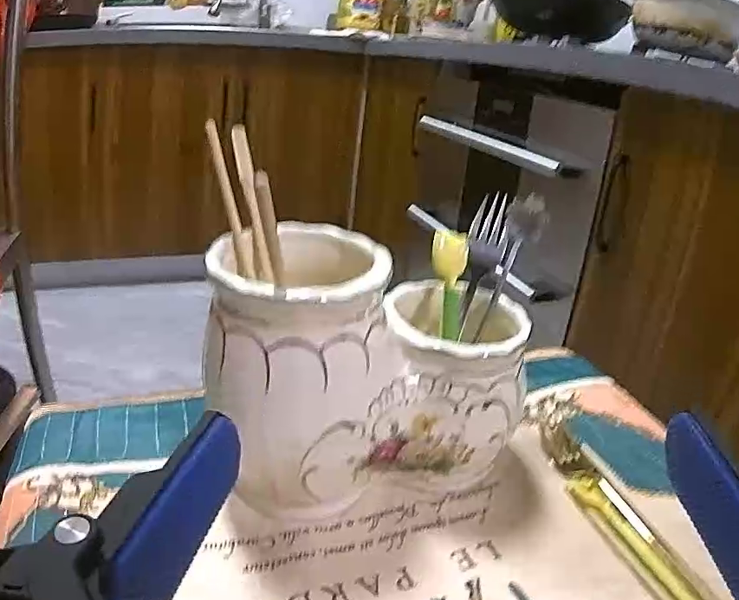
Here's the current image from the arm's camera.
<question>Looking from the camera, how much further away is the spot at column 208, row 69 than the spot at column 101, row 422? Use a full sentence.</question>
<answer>Subtracting the depth of the spot at column 101, row 422 from that of the spot at column 208, row 69 gives 42.6 inches.</answer>
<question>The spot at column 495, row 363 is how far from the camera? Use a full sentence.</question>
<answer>Looking through the camera, the spot at column 495, row 363 is about 9.8 inches away.</answer>
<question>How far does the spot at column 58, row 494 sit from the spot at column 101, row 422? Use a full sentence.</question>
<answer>The real-world distance between the spot at column 101, row 422 and the spot at column 58, row 494 is approximately 2.5 inches.</answer>
